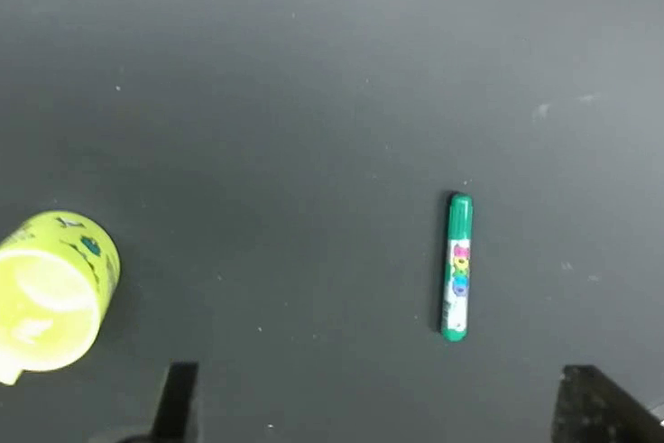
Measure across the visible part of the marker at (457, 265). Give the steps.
Real size ≈ 11.8 cm
Endpoints: (453, 340), (462, 194)
Size in pixels = sqrt((462 - 453)^2 + (340 - 194)^2) = 146 px
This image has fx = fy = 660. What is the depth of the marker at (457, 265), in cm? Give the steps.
Distance = focal length * real size / size in pixels = 660 * 11.8 / 146 = 53.3 cm
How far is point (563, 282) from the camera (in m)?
0.541
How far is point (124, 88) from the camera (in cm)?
46.5
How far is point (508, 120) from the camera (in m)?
0.486
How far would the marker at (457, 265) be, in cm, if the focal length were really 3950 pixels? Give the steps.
Distance = focal length * real size / size in pixels = 3950 * 11.8 / 146 = 319.2 cm
